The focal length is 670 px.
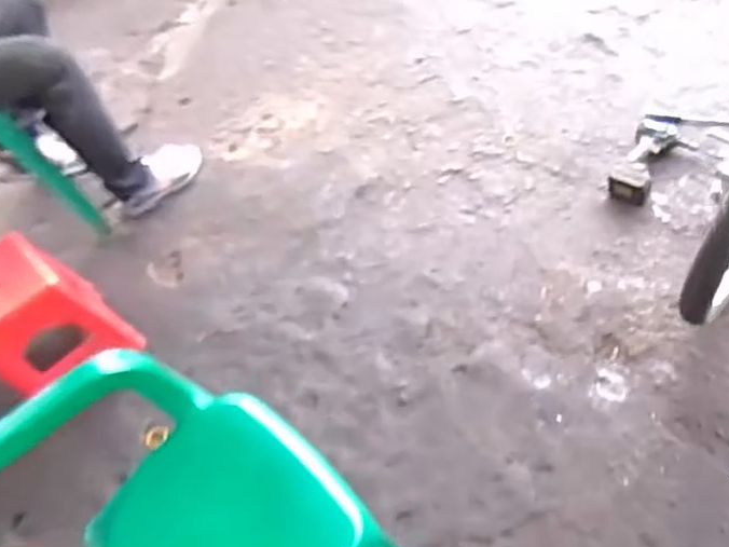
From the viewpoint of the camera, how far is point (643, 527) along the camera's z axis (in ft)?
4.134

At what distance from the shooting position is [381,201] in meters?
1.982

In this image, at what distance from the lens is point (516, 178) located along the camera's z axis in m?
1.888

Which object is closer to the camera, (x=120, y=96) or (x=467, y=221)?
(x=467, y=221)

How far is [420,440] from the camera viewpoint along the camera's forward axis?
1.504m

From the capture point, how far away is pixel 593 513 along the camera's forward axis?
1299mm

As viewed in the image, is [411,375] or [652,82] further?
[652,82]

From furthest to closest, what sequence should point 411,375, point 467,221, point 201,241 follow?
point 201,241 > point 467,221 > point 411,375

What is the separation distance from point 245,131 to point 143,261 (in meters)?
0.529

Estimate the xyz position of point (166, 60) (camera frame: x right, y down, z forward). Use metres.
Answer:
(-0.625, -0.702, 2.595)

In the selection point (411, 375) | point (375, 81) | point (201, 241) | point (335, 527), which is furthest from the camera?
point (375, 81)

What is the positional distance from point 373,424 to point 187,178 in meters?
1.019

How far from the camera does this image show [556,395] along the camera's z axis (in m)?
1.494

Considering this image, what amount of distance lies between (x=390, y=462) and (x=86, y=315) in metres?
0.803

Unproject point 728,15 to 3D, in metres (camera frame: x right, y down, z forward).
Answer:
(1.143, -0.820, 2.008)

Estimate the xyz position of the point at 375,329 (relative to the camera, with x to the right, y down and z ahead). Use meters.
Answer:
(0.039, 0.145, 1.738)

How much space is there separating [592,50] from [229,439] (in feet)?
5.380

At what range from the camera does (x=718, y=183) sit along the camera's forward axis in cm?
132.0

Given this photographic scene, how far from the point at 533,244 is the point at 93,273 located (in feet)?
3.883

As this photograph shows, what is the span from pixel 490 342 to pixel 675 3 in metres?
1.368

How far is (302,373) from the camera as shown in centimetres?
171.5

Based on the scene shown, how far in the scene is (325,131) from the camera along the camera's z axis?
7.280ft
